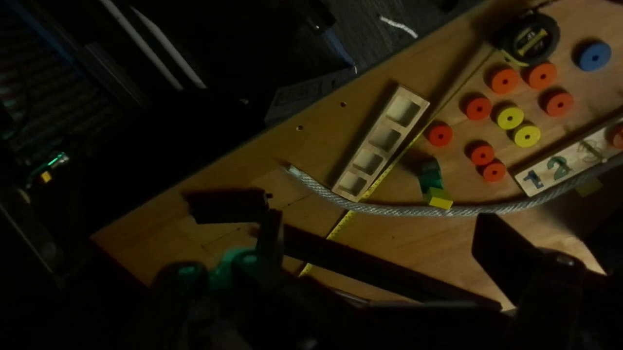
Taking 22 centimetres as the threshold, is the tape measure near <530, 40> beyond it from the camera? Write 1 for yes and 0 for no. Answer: 1
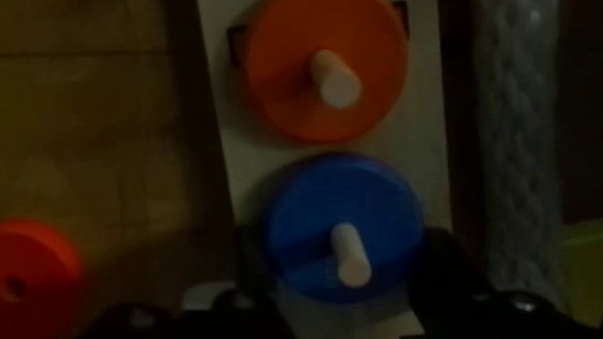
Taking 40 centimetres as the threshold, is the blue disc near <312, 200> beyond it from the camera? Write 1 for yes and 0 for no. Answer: 0
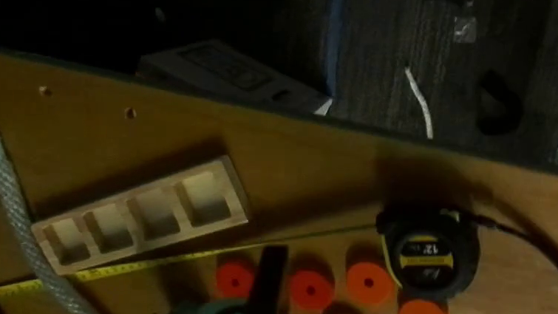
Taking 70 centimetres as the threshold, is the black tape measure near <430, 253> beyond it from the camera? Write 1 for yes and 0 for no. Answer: 0
